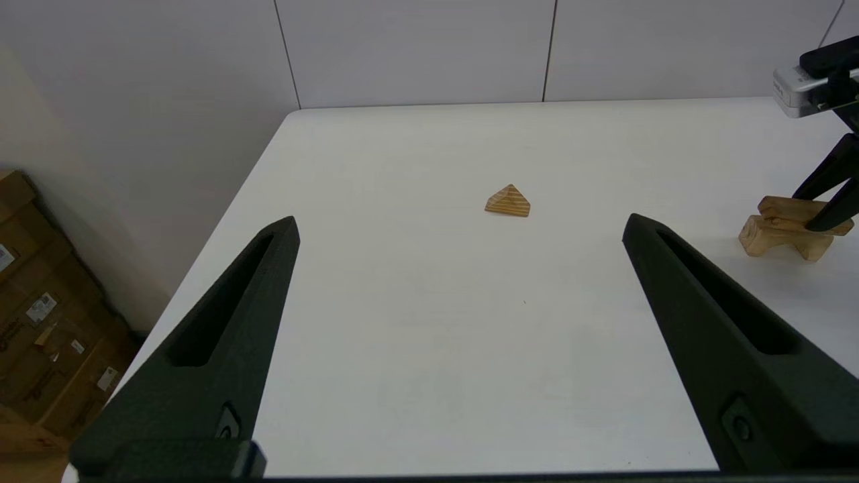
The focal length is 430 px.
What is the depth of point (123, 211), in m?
0.87
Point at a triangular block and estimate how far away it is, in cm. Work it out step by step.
Location: (508, 203)
Endpoints: (492, 196), (529, 202)
Size in pixels = sqrt((529 - 492)**2 + (202 - 196)**2) = 37 px
True size ~ 4.2 cm
Depth = focal length * true size / size in pixels = 430 * 4.2 / 37 = 48.8 cm
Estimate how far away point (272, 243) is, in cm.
10.1
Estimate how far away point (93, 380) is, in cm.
108.7
